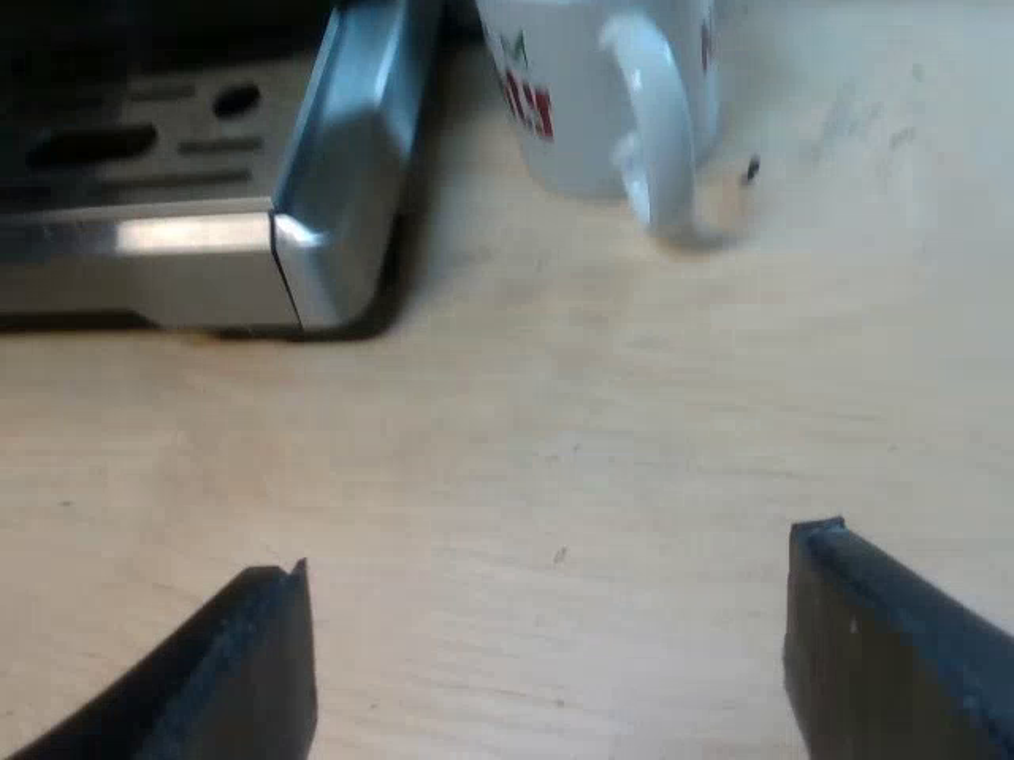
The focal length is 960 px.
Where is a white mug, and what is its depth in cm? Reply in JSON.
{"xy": [594, 87], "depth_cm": 32.5}
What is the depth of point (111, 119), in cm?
37.3
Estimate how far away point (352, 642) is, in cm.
30.0
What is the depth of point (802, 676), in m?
0.109
